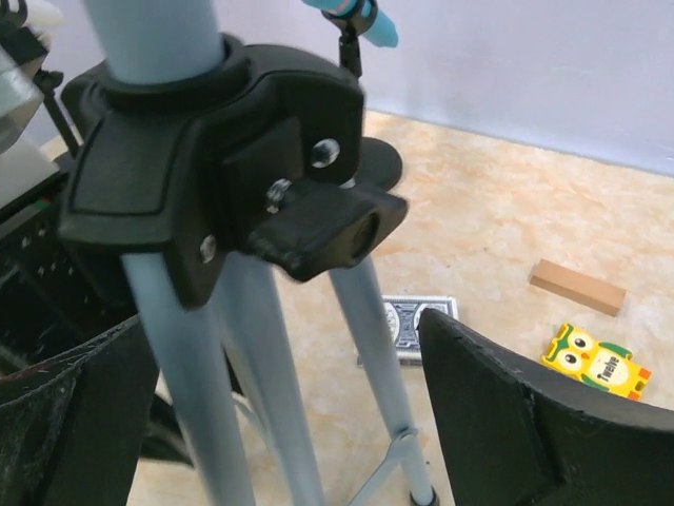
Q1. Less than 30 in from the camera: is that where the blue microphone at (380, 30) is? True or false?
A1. True

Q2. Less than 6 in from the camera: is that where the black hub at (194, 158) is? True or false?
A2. True

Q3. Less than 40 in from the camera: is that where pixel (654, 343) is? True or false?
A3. True

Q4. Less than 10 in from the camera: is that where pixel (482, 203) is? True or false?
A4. False

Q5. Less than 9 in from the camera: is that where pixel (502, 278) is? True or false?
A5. False

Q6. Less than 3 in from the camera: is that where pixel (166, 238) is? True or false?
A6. False

